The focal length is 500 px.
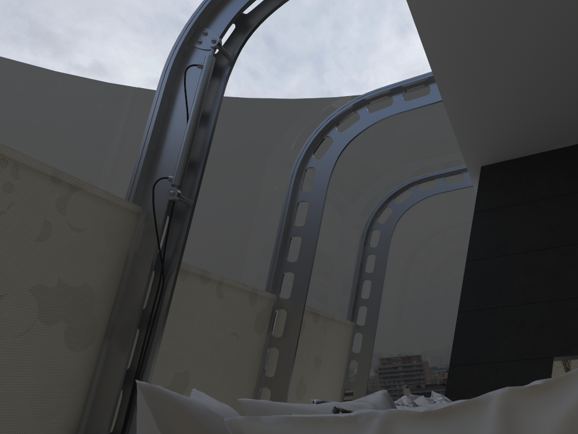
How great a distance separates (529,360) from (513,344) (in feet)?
0.52

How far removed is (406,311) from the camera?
5.38m

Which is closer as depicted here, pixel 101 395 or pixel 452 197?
pixel 101 395

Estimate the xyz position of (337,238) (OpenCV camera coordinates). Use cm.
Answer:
(49, 22, 509)

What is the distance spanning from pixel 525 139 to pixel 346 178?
1.62 m

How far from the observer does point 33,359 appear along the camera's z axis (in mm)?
2120

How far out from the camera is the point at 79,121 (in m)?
2.31

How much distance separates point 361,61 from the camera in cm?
368

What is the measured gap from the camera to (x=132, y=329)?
2411 mm

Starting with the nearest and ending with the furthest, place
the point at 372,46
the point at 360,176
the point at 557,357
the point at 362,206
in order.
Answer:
the point at 372,46 → the point at 557,357 → the point at 360,176 → the point at 362,206

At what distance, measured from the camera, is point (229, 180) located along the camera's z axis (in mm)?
3379

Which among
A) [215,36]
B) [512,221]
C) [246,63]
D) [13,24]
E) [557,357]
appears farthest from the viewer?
[512,221]

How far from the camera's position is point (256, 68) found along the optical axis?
10.9 ft

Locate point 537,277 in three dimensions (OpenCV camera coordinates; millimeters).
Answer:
(2071, 502, 4179)

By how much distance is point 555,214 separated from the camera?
4.26m

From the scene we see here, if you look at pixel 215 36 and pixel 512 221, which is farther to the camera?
pixel 512 221

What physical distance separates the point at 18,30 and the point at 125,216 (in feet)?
3.05

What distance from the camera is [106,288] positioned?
2.43 metres

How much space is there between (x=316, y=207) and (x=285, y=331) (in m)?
1.01

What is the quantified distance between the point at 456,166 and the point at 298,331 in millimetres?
2798

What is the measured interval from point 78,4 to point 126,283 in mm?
1329

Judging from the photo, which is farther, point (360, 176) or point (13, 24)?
point (360, 176)

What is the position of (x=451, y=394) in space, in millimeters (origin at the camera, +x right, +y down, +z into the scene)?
(1363, 1491, 4204)
